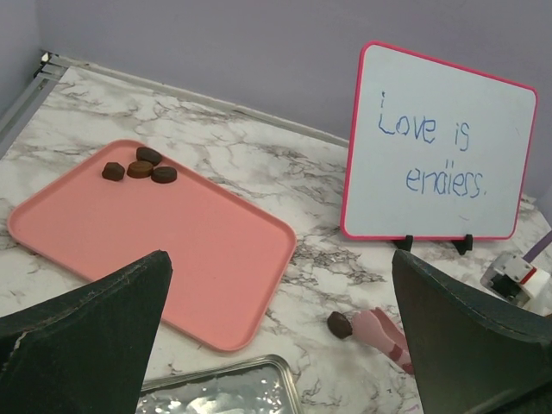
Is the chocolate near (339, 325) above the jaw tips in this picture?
No.
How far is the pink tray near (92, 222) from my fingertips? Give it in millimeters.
roughly 392 mm
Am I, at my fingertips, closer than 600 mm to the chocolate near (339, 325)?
Yes.
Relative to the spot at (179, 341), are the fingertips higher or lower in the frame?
Higher.
